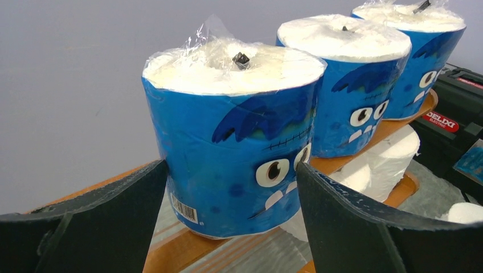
Prompt: Suppose a hand presses on the camera-view left side of the blue-wrapped roll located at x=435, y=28 and shoves it sideways; will the blue-wrapped roll go toward the gripper or away from the gripper?
Response: away from the gripper

Prompt: From the camera's perspective, should a hand pushing the blue cartoon wrapper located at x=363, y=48 sideways toward the gripper start on its left or right side?
Response: right

Prompt: To back away from the blue-wrapped roll, should the gripper move toward the left or right side of the image?
Response: left

